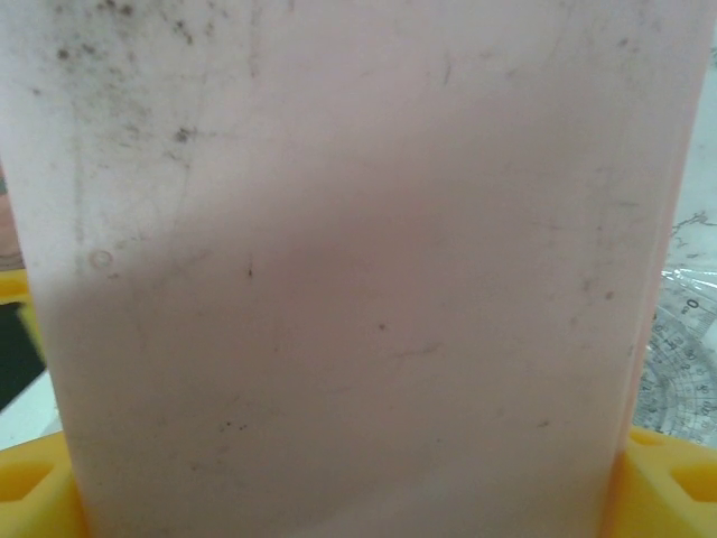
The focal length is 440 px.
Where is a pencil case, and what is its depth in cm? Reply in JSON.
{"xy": [336, 247], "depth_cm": 5.4}
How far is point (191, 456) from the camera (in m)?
0.060
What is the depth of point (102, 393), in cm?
5.7
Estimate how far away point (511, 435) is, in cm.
6.4
